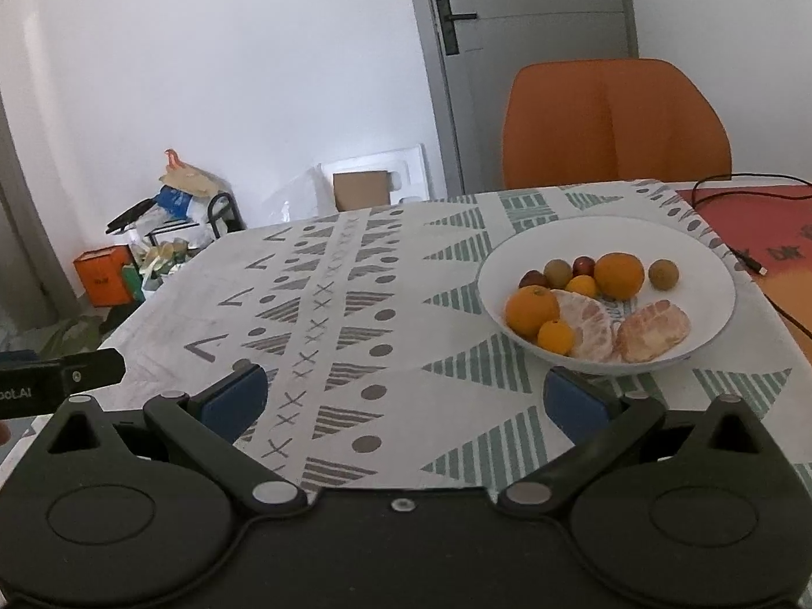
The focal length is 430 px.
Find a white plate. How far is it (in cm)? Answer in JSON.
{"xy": [704, 291], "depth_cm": 28.3}
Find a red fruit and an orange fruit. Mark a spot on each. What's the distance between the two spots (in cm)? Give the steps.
Red fruit: at (585, 265), depth ≈ 34.2 cm
Orange fruit: at (533, 304), depth ≈ 29.0 cm
Difference across the image ≈ 6.8 cm
Depth difference = 34.2 - 29.0 = 5.2 cm
Straight-line distance = sqrt(difference across the image^2 + depth difference^2) = sqrt(6.8^2 + 5.2^2) = 8.6 cm
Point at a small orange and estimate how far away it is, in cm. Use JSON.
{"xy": [556, 338], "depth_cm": 26.9}
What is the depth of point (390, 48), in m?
1.600
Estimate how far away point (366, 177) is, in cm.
182.8
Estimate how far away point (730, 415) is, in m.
0.067
